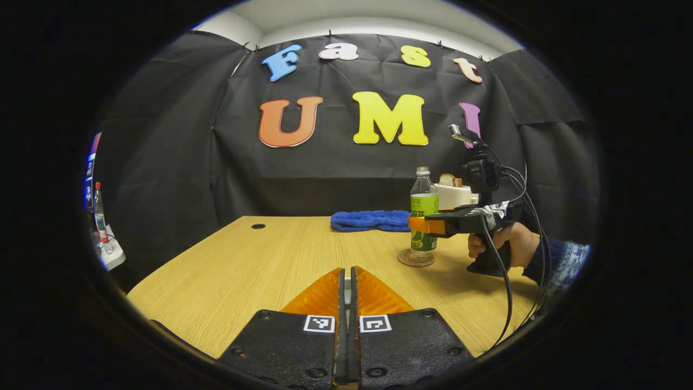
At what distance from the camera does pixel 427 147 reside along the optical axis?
2.185 feet

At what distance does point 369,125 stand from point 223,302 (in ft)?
2.572

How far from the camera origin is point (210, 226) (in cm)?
64.2

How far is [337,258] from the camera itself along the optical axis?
372mm

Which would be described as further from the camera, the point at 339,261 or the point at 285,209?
the point at 285,209

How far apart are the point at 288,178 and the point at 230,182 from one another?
1.003 ft

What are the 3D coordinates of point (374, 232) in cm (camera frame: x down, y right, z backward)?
(12.1, 9.1, -52.9)

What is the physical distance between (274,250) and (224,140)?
0.679m

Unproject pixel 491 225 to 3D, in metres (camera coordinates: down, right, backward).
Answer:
(0.038, 0.187, -0.161)

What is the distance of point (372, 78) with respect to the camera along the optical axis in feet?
2.093

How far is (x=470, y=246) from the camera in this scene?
21.4 centimetres

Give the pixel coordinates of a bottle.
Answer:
(100, 216)

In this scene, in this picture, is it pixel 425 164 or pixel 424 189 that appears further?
pixel 425 164

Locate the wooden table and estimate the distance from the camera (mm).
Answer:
[260,266], 309 mm

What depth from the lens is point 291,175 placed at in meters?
0.684

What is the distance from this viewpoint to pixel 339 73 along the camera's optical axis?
0.640 meters

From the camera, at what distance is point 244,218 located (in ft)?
2.179

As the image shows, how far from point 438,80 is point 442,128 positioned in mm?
357

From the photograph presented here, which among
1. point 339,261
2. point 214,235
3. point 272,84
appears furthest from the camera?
point 272,84
